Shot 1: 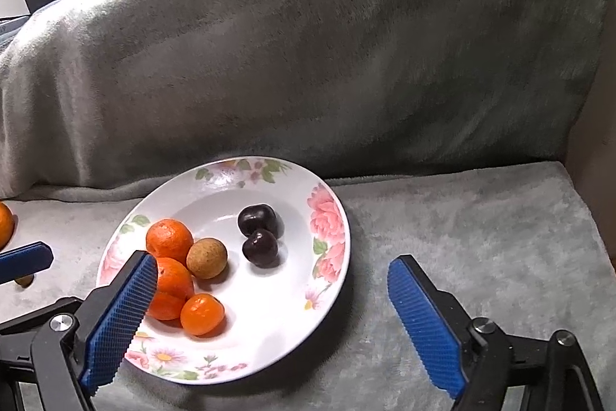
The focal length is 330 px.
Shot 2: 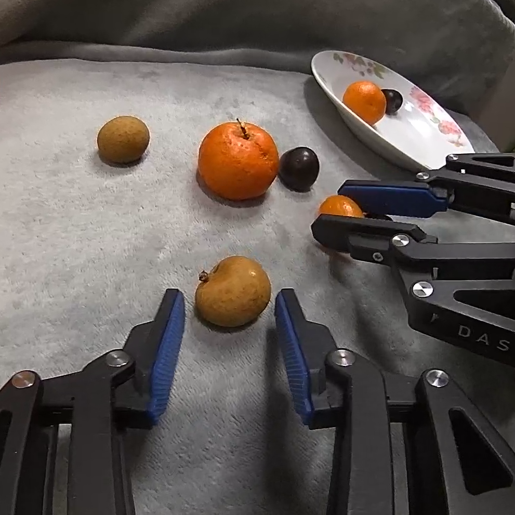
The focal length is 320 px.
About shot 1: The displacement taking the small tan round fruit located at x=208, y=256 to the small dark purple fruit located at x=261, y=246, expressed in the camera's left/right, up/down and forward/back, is 3 centimeters right, 1 centimeter up and 0 centimeters forward.
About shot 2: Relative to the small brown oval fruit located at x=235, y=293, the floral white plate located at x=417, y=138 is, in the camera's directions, 18 centimeters right, 10 centimeters up and 16 centimeters forward.
